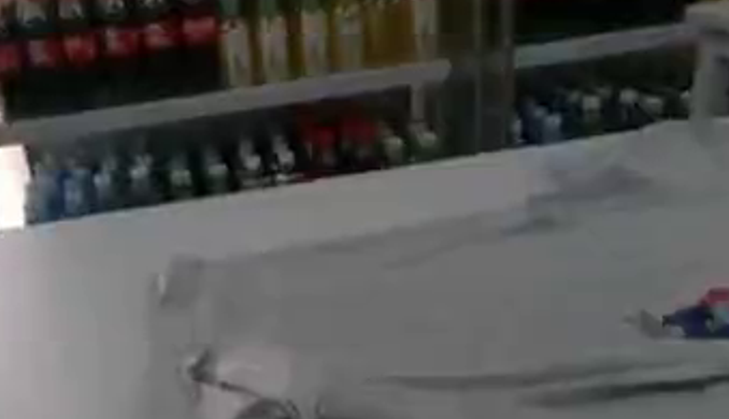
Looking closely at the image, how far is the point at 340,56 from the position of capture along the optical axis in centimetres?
139.2

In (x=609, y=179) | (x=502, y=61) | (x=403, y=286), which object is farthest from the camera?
(x=502, y=61)

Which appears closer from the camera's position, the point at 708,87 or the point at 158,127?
the point at 708,87

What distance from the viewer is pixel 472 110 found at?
141.6 cm

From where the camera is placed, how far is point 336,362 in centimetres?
36.7

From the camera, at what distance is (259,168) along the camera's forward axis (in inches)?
55.63

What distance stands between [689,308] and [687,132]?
321 millimetres

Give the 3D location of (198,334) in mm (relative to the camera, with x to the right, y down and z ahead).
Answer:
(-99, 74, 412)

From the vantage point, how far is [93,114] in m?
1.274

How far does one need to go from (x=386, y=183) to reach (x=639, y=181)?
0.202 m

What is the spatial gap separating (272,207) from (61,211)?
0.943 m

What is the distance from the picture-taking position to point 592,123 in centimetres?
153.3

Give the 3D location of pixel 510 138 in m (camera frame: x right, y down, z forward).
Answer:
(0.273, -0.133, 1.433)

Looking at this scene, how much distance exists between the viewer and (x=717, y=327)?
40.0cm

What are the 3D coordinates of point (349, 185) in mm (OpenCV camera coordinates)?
(-16, -20, 642)

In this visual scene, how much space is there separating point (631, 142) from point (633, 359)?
1.240ft

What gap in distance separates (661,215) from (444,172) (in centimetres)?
18.9

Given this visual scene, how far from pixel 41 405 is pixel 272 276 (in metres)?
0.172

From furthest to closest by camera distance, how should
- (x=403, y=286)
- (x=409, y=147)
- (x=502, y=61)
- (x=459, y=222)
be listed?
(x=409, y=147) → (x=502, y=61) → (x=459, y=222) → (x=403, y=286)

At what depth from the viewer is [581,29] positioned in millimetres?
1496

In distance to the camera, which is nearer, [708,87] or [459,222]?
[459,222]

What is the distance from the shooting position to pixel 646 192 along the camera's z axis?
0.578m
